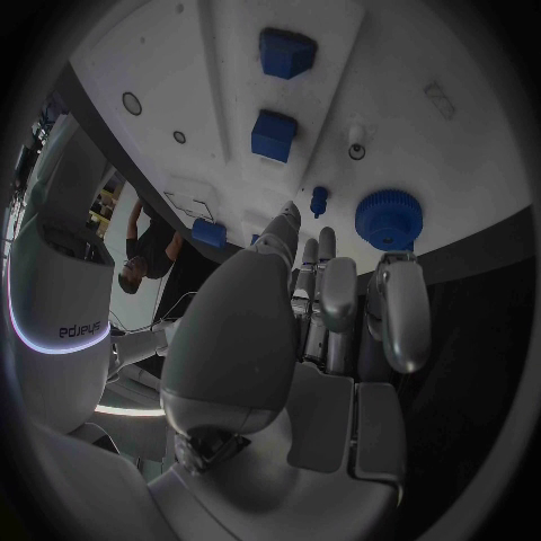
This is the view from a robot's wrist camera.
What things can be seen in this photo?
A grey robotic hand, blue gears and blocks, a white work surface, a white robot body with a lit strip, and a person in dark clothing.
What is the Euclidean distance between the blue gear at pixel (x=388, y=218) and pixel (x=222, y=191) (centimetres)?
17.3
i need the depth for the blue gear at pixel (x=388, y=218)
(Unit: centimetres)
9.4
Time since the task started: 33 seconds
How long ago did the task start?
33 seconds ago
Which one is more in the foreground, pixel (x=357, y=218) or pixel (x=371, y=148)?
pixel (x=371, y=148)
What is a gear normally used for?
It meshes with other gears to pass on turning motion and change speed or torque.
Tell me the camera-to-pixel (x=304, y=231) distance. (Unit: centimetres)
19.1
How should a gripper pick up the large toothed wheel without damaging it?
Grip it gently on opposite sides of its rim and lift it straight up, without forcing the teeth.
